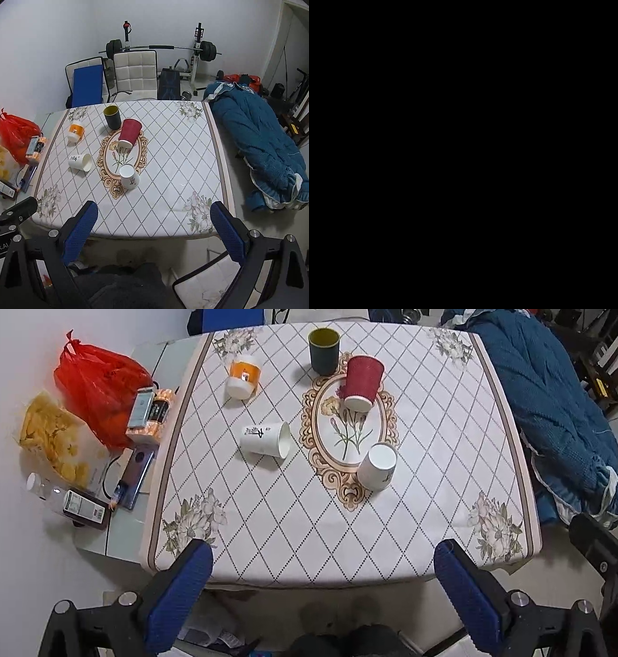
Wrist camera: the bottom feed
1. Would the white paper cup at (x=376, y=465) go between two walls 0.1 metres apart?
Yes.
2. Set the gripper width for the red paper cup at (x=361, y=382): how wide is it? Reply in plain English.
The width of the red paper cup at (x=361, y=382) is 0.076 metres.
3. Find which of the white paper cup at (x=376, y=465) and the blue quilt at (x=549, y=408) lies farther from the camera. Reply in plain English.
Checking the white paper cup at (x=376, y=465) against the blue quilt at (x=549, y=408), the farther from the camera turns out to be the blue quilt.
